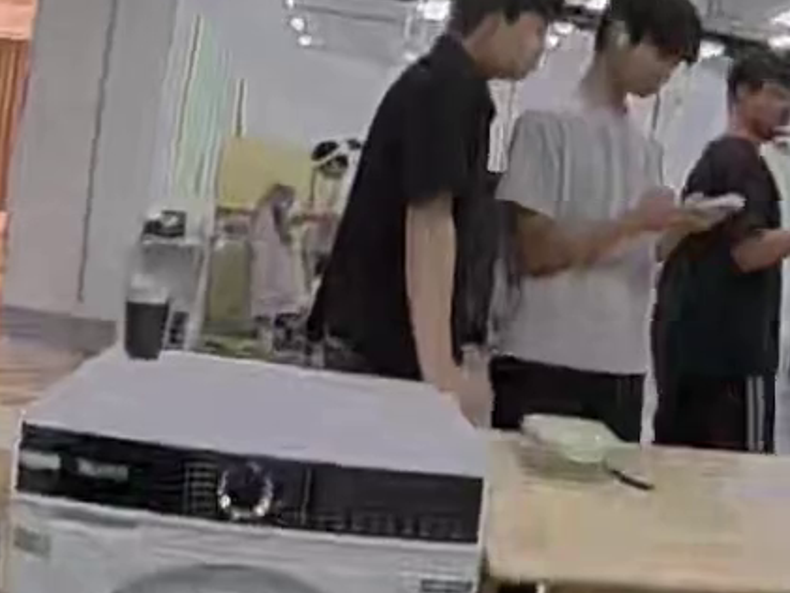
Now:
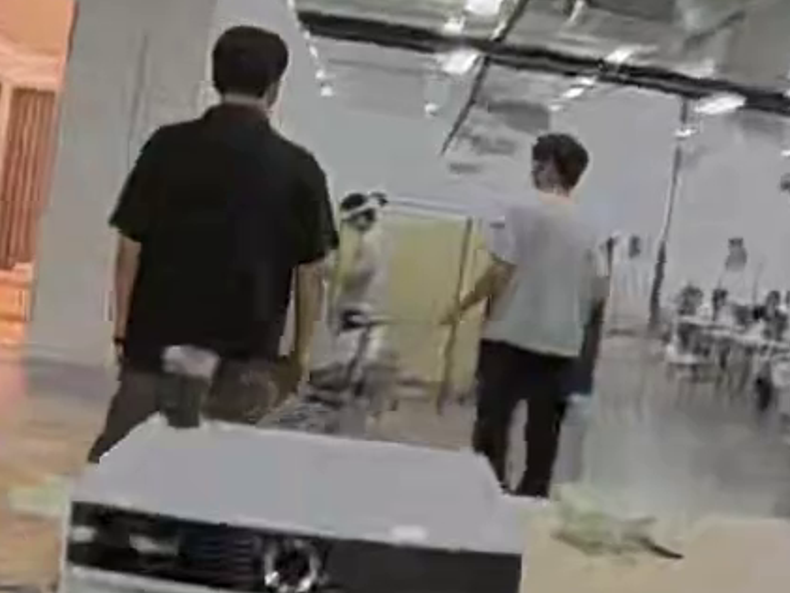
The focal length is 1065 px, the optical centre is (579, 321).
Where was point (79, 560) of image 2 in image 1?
[31, 487]
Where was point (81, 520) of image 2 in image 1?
[33, 446]
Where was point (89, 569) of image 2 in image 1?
[40, 496]
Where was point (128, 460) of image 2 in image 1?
[84, 388]
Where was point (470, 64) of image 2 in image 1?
[446, 11]
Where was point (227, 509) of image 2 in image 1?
[184, 434]
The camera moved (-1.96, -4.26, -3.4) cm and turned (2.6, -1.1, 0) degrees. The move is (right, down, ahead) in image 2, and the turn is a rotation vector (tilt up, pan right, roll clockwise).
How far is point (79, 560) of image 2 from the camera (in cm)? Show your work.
Match in image 1: (31, 487)
Lens distortion: too large to triangulate
Depth ≈ 119.4 cm
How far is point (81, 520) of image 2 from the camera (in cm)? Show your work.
Match in image 1: (33, 446)
Lens distortion: too large to triangulate
Depth ≈ 120.1 cm
